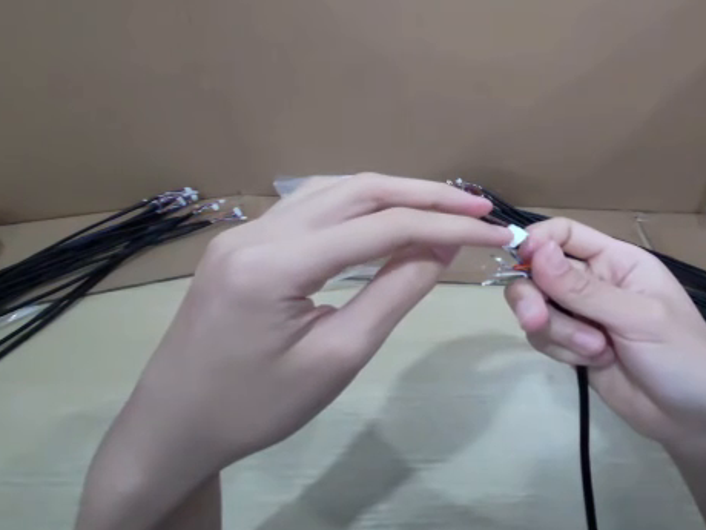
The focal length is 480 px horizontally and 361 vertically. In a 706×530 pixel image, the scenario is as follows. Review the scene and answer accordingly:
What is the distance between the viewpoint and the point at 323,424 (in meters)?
0.462

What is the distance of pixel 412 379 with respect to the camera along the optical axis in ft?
1.545

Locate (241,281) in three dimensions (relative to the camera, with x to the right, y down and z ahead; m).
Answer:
(-0.029, 0.004, 0.152)

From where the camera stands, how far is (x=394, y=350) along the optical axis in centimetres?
49.2

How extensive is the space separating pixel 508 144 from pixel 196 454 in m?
0.522

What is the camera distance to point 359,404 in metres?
0.464

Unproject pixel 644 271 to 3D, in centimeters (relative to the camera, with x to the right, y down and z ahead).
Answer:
(12.1, 0.7, 19.0)

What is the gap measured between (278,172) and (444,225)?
1.792ft

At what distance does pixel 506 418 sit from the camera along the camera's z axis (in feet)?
1.417

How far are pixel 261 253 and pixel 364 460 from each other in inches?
13.53

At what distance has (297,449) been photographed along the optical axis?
0.452 meters

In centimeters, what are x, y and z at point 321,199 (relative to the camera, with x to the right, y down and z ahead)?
(-1.1, -2.9, 17.0)

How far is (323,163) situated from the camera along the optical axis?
0.650 metres

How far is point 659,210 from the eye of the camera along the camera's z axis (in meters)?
0.600

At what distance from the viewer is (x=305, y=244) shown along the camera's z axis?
14.9 centimetres
